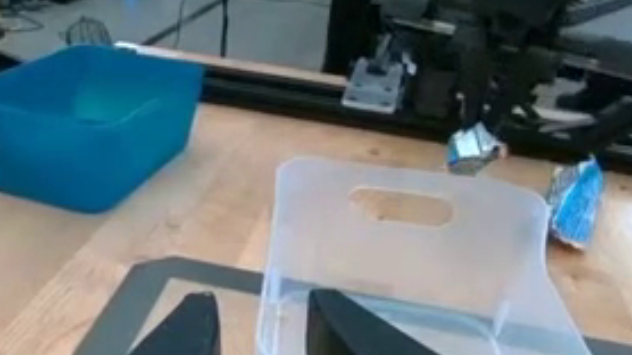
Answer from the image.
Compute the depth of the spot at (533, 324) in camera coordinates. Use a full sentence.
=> Looking through the camera, the spot at (533, 324) is about 16.0in away.
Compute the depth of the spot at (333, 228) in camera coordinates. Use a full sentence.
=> Looking through the camera, the spot at (333, 228) is about 16.8in away.
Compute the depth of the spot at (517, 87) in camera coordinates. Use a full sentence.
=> Looking through the camera, the spot at (517, 87) is about 21.0in away.
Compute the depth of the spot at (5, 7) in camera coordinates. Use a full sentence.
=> Looking through the camera, the spot at (5, 7) is about 136.2in away.
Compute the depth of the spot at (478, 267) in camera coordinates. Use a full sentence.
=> Looking through the camera, the spot at (478, 267) is about 17.2in away.
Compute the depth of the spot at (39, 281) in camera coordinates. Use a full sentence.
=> Looking through the camera, the spot at (39, 281) is about 16.1in away.
